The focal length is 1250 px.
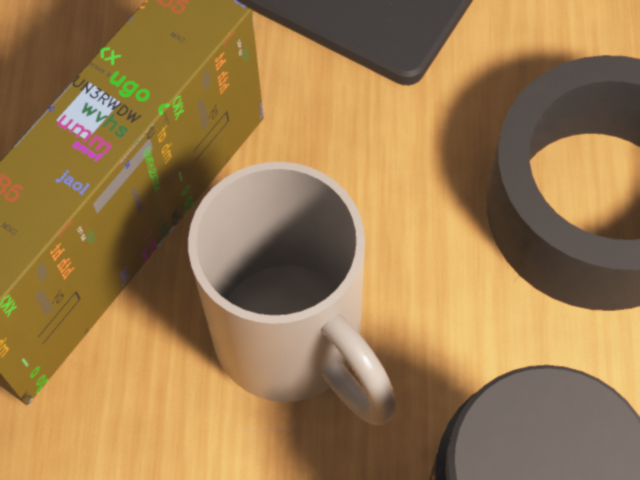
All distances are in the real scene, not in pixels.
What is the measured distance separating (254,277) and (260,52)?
120 millimetres

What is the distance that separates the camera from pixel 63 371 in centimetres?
54.4

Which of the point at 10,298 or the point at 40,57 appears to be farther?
the point at 40,57

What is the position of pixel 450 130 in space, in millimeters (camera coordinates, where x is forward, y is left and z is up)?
(589, -62, 52)

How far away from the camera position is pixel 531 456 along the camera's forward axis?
40.6 cm

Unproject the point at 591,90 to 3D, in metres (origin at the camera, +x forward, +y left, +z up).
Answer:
(0.550, -0.120, 0.066)

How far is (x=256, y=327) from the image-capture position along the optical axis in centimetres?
45.2

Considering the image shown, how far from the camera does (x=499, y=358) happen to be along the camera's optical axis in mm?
544

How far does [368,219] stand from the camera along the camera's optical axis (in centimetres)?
57.1

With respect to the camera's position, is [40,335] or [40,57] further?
[40,57]

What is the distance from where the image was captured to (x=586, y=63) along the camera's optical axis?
0.547 meters

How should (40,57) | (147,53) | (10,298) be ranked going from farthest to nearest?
(40,57) → (147,53) → (10,298)

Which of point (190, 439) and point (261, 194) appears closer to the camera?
point (261, 194)

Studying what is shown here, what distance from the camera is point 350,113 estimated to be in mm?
594

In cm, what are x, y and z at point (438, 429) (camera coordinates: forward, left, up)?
(53.1, -5.1, -8.1)

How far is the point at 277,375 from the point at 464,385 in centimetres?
8.8

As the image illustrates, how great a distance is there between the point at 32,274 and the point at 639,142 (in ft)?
0.941

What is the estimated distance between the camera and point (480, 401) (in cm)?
41.3

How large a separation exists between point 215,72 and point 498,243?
0.493ft

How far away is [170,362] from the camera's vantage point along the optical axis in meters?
0.545

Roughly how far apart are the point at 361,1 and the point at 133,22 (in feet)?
0.460

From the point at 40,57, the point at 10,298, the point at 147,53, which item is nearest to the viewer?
the point at 10,298

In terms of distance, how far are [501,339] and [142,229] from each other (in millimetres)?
164
